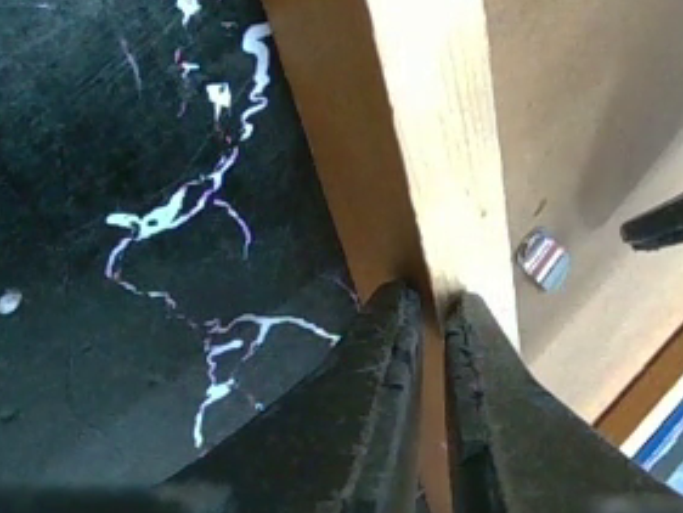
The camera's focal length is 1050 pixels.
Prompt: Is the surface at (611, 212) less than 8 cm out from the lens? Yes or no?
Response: no

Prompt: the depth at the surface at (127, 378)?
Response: around 13.9 cm

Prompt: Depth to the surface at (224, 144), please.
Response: around 12.6 cm

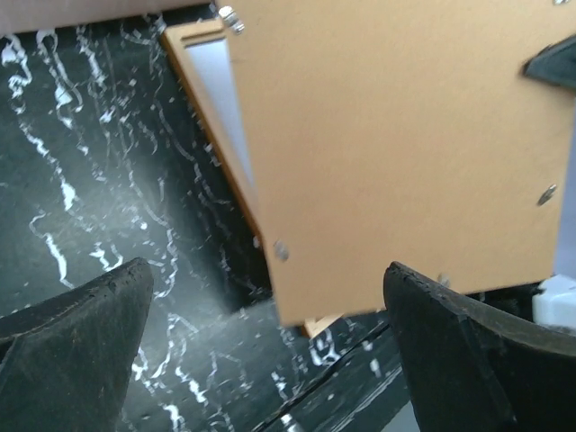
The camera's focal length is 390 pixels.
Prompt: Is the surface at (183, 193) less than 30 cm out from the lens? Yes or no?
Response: no

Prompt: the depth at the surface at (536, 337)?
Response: around 7.8 cm

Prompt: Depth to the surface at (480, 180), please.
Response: around 37.9 cm

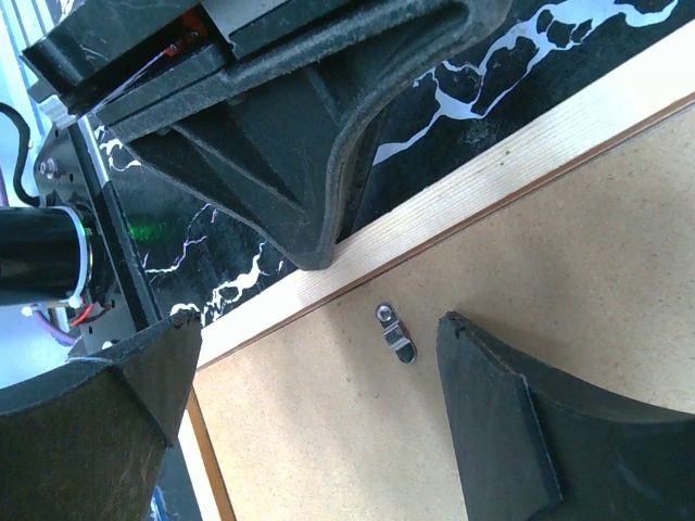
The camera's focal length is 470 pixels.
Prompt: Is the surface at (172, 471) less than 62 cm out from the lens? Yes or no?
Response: yes

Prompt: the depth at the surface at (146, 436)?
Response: around 10.5 cm

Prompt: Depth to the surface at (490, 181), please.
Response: around 13.4 cm

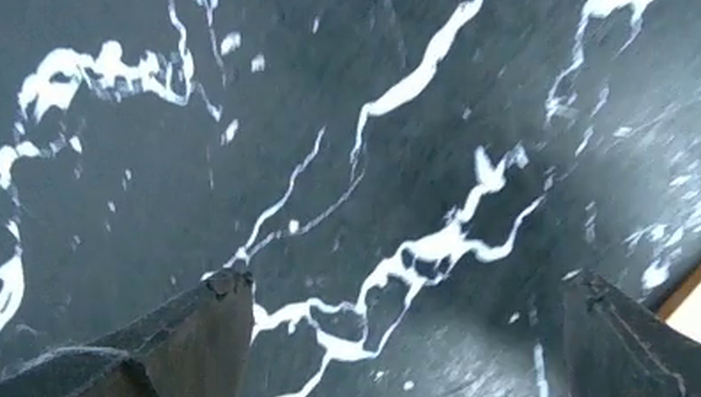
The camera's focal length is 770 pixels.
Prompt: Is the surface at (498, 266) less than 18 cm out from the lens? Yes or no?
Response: no

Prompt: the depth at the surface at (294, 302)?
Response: around 24.8 cm

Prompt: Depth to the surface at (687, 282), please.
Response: around 20.6 cm

